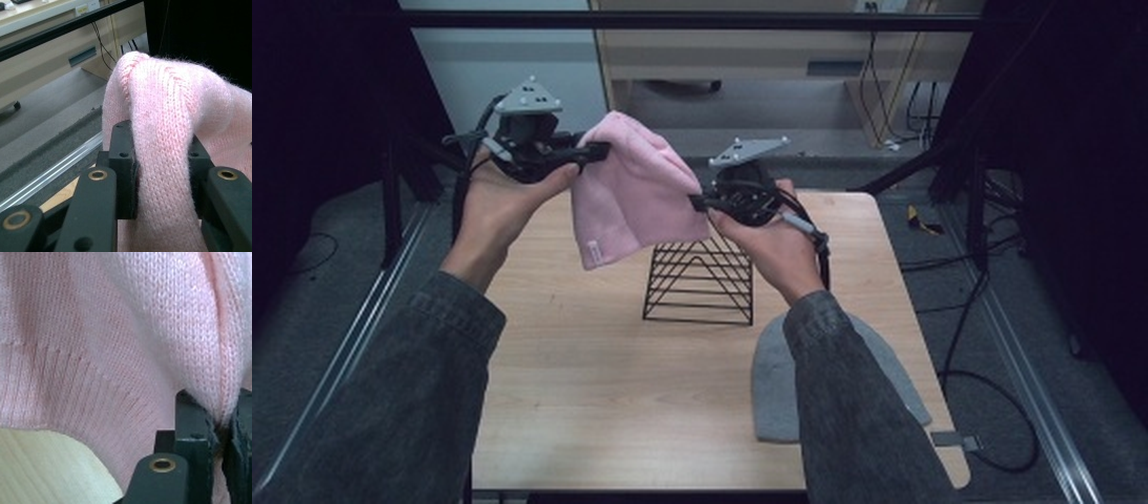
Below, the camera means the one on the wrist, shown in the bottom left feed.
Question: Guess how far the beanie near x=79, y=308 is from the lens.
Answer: 0.159 m

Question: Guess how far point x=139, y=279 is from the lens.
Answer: 0.086 m

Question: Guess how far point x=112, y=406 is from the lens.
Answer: 0.171 m

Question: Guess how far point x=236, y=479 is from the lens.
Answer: 0.078 m

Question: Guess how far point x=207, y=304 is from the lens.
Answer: 0.083 m

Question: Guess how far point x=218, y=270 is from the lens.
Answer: 0.080 m

